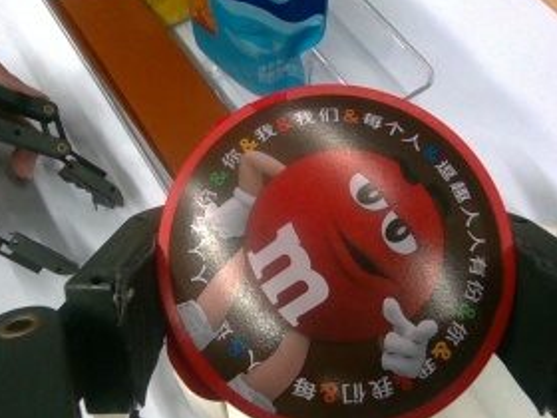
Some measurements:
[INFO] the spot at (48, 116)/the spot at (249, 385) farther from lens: spot at (48, 116)
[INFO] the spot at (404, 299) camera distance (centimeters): 8.0
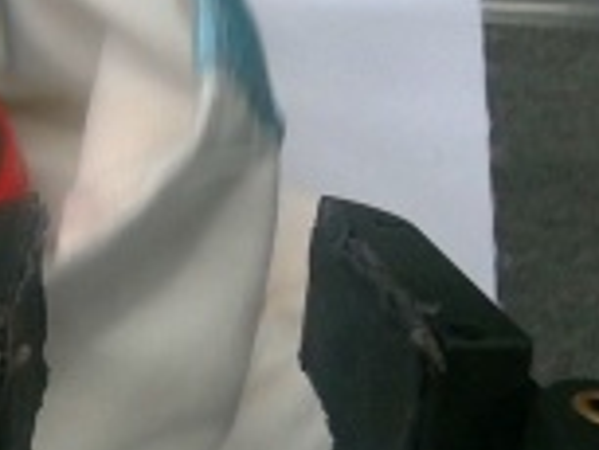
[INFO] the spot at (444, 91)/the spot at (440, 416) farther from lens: spot at (444, 91)
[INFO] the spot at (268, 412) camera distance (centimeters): 22.1
